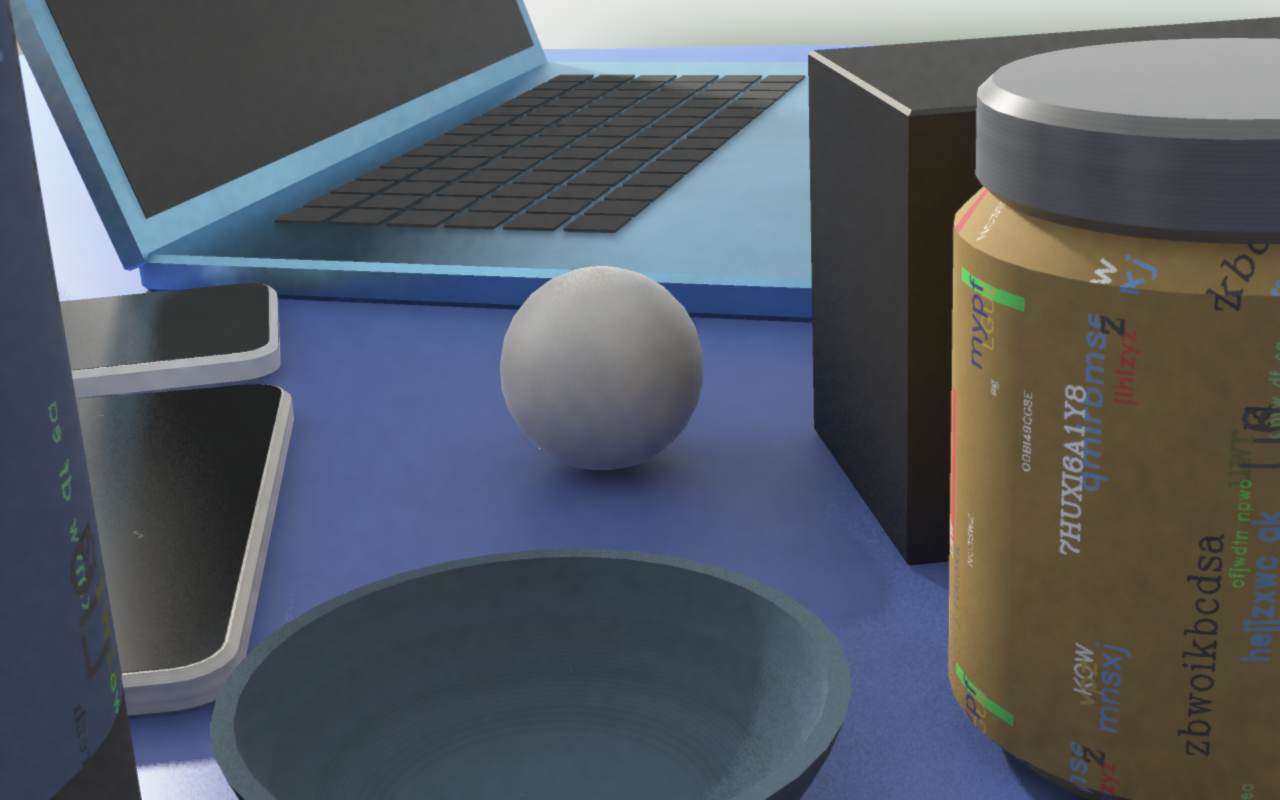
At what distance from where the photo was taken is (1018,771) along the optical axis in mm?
254

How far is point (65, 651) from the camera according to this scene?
7.33 inches

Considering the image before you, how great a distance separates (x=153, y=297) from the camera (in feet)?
1.590

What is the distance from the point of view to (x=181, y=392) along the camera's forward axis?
40.7 centimetres

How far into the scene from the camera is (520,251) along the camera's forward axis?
0.497 meters

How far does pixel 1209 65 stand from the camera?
0.241 metres

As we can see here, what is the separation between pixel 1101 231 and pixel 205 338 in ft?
0.927

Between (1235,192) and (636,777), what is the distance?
114 millimetres

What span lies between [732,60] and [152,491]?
0.575 metres

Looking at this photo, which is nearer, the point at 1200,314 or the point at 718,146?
the point at 1200,314

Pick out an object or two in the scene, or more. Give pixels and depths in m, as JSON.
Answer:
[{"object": "laptop", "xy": [422, 154], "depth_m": 0.628}]

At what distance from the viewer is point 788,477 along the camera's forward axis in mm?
362

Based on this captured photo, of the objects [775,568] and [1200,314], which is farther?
[775,568]

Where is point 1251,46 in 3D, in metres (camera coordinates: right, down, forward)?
(0.088, -0.051, 0.254)

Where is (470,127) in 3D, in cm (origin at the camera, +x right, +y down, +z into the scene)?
(-6.5, -10.4, 67.2)

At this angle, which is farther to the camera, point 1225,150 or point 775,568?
point 775,568

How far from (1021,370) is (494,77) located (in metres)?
0.565

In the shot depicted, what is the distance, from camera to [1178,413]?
0.705ft
